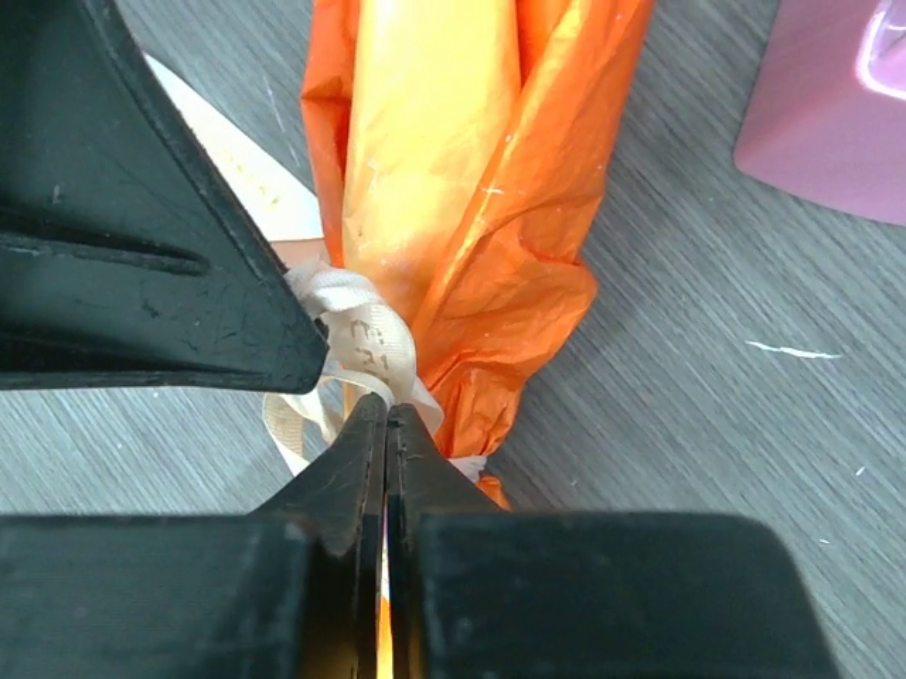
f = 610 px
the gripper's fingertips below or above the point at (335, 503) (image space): above
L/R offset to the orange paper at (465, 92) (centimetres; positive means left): -1.8
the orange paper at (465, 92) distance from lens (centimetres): 14.1
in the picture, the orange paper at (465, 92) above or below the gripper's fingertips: above
